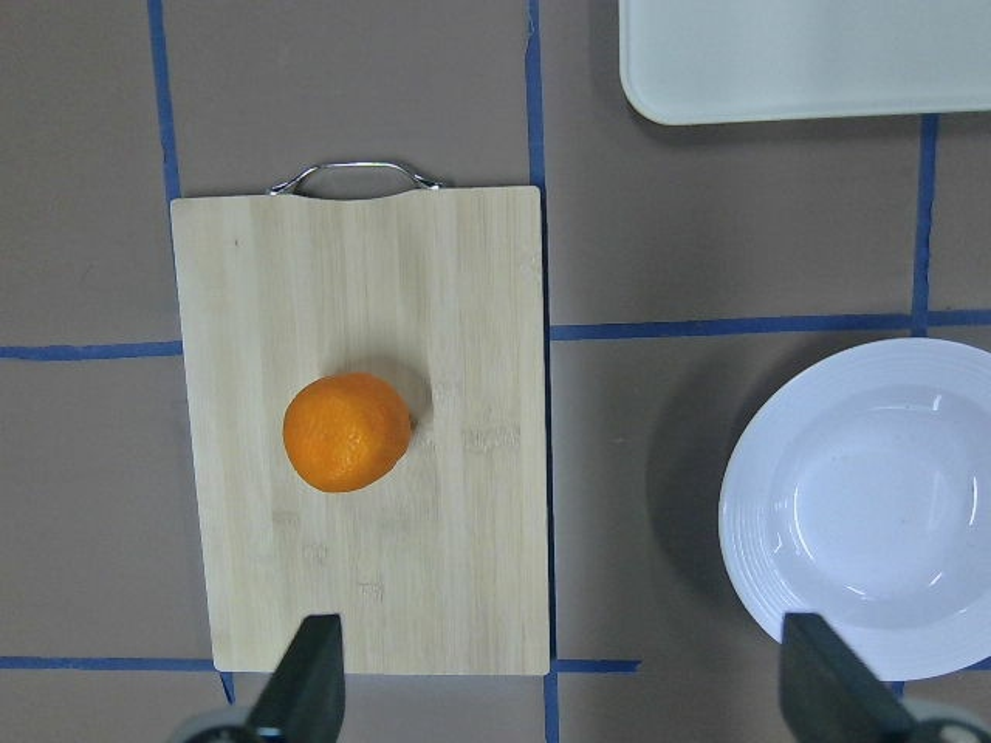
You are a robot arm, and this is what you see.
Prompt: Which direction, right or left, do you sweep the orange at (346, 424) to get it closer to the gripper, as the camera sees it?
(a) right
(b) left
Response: a

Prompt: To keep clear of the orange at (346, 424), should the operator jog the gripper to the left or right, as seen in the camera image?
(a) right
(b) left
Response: a

